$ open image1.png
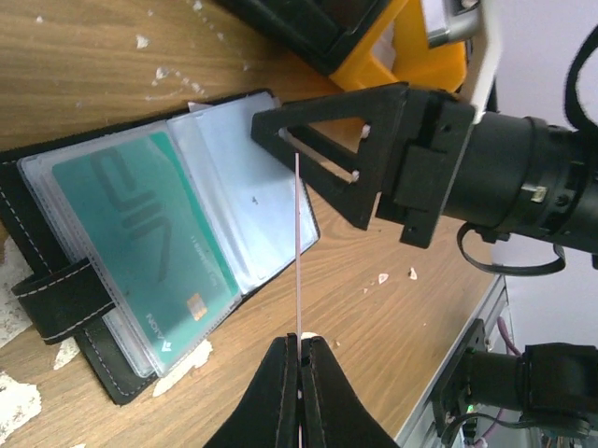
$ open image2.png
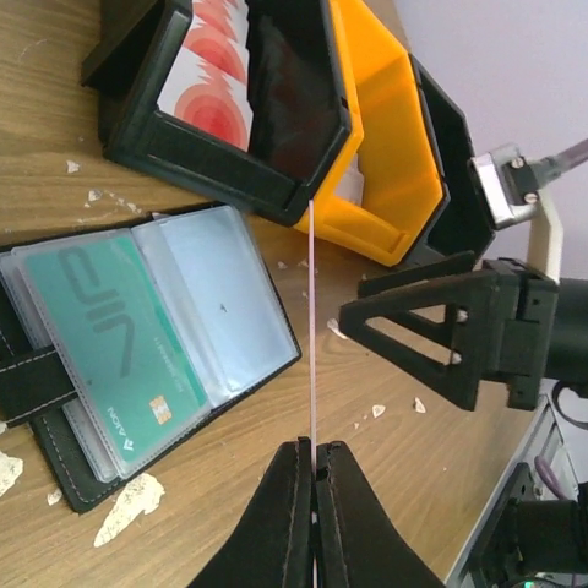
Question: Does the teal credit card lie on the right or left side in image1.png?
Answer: left

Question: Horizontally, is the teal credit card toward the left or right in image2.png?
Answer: left

